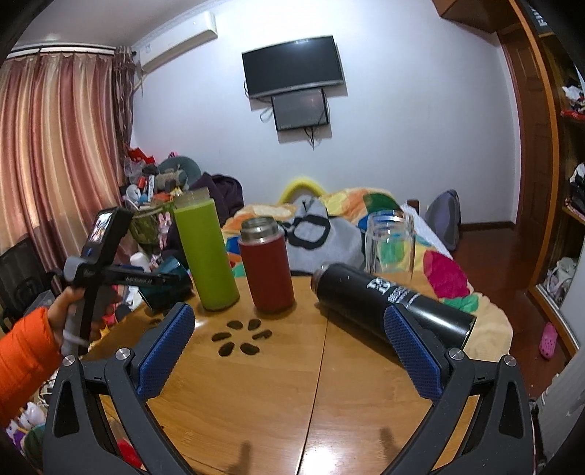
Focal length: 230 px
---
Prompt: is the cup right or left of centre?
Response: right

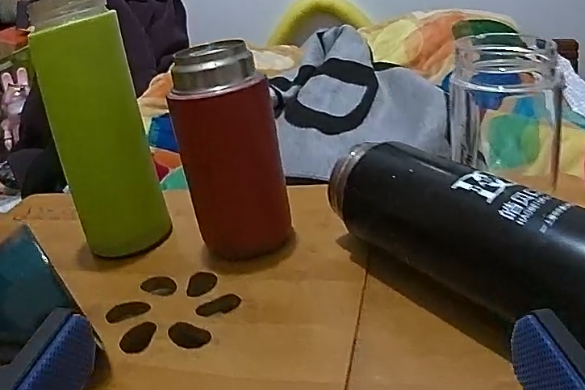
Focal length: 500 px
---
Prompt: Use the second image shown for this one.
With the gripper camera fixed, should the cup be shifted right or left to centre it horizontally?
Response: right

